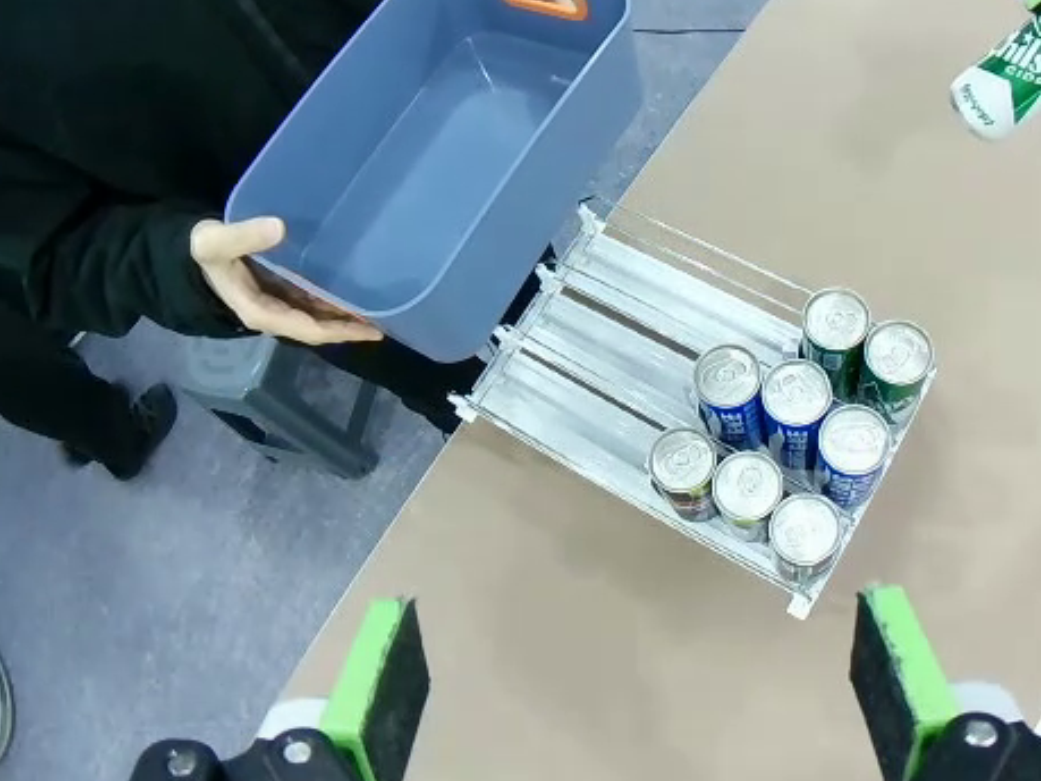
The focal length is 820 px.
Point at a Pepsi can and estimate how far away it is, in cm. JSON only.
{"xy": [724, 375], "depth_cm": 60.2}
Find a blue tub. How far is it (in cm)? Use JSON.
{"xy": [434, 160], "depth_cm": 61.9}
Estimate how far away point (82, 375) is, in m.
1.563
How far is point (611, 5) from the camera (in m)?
0.546
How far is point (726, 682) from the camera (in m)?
0.649
